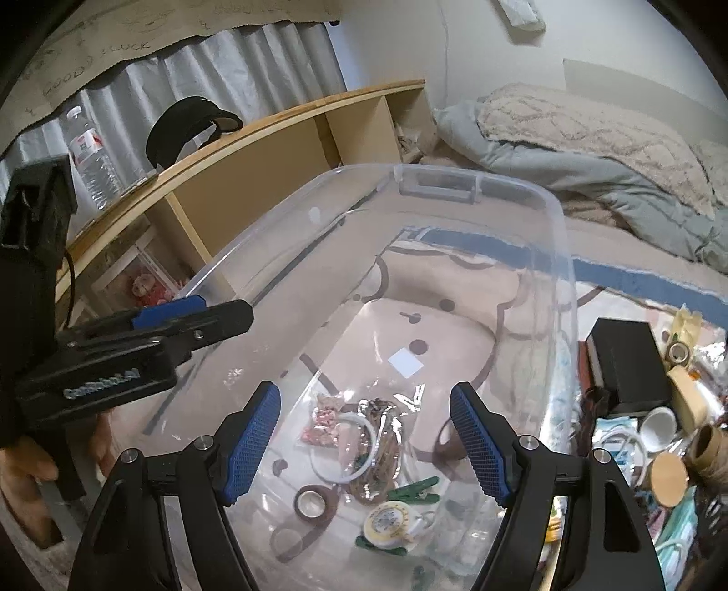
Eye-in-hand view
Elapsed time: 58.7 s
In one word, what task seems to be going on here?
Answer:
Tidying
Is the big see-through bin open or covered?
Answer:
Open, with no lid on
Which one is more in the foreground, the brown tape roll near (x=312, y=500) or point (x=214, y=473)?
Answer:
point (x=214, y=473)
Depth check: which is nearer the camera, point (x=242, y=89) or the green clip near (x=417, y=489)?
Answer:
green clip near (x=417, y=489)
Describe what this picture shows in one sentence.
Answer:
A black gripper is held over a large clear plastic bin with a few small items in it, with more odds and ends to the right and a wooden shelf and bedding behind.
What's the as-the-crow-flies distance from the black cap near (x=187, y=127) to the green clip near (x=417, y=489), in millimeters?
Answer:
609
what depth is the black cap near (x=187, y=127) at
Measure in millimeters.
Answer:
328
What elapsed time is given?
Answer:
The elapsed time given is 58.7 s.
